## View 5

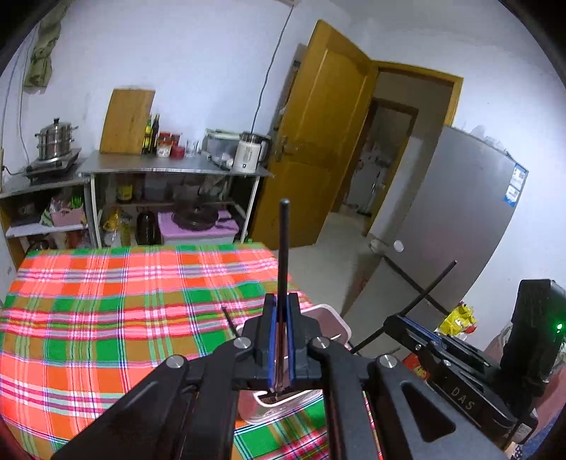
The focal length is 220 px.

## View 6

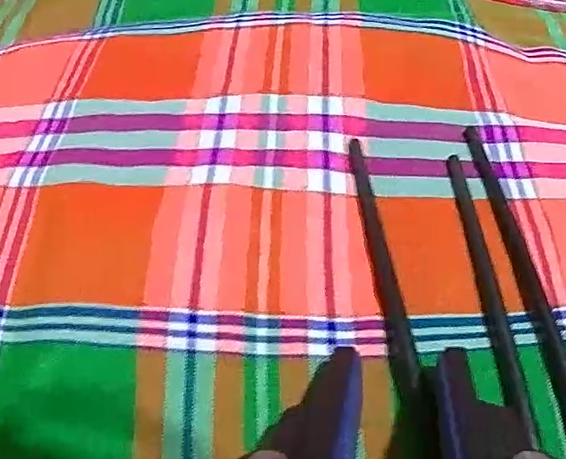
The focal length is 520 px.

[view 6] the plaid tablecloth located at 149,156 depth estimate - 164 mm.
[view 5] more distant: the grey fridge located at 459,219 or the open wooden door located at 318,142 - The open wooden door.
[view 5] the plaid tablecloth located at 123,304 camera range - 318 mm.
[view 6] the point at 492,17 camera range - 221 mm.
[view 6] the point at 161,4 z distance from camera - 220 mm.
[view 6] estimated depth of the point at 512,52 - 206 mm.
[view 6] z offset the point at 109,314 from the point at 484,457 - 55 mm.
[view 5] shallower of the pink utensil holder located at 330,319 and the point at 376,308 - The pink utensil holder located at 330,319.
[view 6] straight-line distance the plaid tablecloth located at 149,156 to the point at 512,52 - 159 mm.
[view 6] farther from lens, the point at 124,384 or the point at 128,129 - The point at 128,129.
